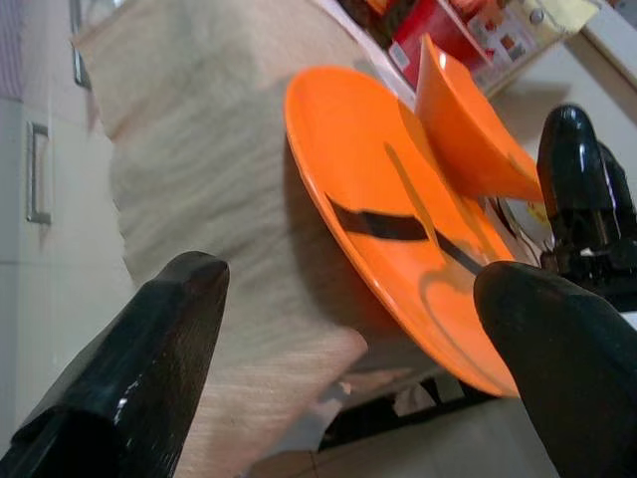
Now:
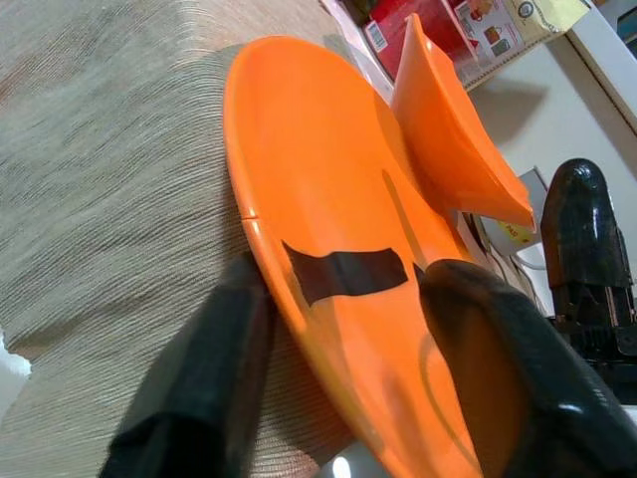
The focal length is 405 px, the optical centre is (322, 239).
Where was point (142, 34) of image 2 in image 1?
[225, 72]
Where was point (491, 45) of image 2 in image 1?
[507, 51]
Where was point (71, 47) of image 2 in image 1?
[171, 88]
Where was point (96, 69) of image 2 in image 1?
[191, 101]
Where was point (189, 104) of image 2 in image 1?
[262, 116]
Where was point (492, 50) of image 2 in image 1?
[509, 56]
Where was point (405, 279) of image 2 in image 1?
[426, 238]
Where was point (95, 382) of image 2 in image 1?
hidden
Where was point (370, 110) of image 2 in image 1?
[395, 114]
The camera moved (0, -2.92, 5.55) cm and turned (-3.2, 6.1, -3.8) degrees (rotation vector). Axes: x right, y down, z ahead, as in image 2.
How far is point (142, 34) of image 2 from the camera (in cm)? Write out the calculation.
Match in image 1: (225, 72)
Lens distortion: small
Without the rotation = (225, 72) rotated by (3.2, -6.1, 3.8) degrees = (188, 31)
Parallax in x = 188 − 142 = 46 px
Pixels from centre = 188 − 322 = -134 px
Depth = (focal length × move right − pixels from centre × move ahead) / parallax = (405 × 0 − (-134) × 5.55) / 46 = (0 − (-743.7)) / 46 = 743.7 / 46 = 16.2 cm
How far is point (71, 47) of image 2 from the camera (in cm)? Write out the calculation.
Match in image 1: (171, 88)
Lens distortion: small
Without the rotation = (171, 88) rotated by (3.2, -6.1, 3.8) degrees = (127, 42)
Parallax in x = 127 − 71 = 56 px
Pixels from centre = 127 − 322 = -195 px
Depth = (focal length × move right − pixels from centre × move ahead) / parallax = (405 × 0 − (-195) × 5.55) / 56 = (0 − (-1082.25)) / 56 = 1082.25 / 56 = 19.3 cm
